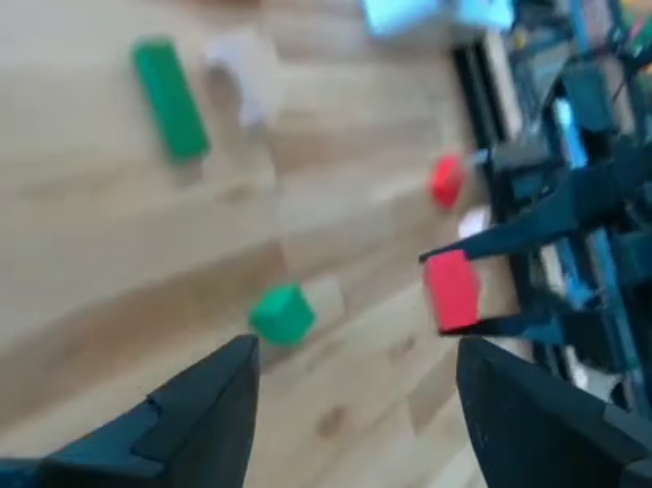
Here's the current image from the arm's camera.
far object the red block at <449, 277> vs the green cube at <280, 315>:
green cube
real distance the green cube at <280, 315> to the green bar at <153, 56> (centimeters):
18.4
the red block at <449, 277> span (centimeters):
3.5
depth of the green bar at <153, 56> (centimeters):
32.0
width of the green bar at <153, 56> (centimeters):
2.6
longest side of the green bar at <153, 56> (centimeters):
7.7
